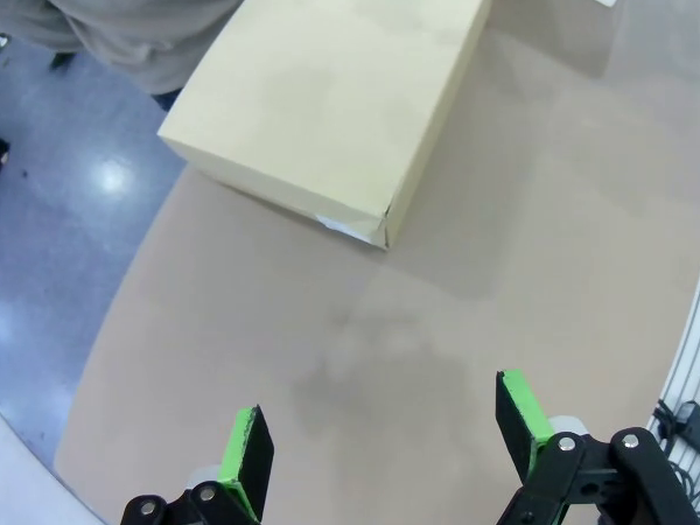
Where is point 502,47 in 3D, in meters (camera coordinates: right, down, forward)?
(0.187, -0.264, 0.452)

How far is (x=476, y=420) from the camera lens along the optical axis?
38.8cm

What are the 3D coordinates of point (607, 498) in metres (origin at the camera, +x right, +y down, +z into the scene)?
(0.067, 0.062, 0.084)

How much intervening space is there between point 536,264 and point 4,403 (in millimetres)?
2146

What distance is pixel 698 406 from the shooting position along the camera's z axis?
441 millimetres

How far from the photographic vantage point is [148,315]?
0.438 metres

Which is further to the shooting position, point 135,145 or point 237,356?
point 135,145

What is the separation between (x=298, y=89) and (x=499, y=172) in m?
0.230

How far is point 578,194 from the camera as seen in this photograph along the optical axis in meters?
0.414

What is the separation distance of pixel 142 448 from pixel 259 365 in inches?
7.10

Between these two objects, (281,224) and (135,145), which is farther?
(135,145)

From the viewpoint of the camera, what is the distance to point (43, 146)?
159.1 centimetres

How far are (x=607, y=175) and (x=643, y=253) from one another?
98 millimetres

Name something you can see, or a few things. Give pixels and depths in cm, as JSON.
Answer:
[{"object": "box", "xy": [330, 93], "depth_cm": 32.6}]

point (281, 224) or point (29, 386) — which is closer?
point (281, 224)

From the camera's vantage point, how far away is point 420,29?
1.086ft

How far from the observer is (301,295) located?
1.395 feet

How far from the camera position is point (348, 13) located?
341mm
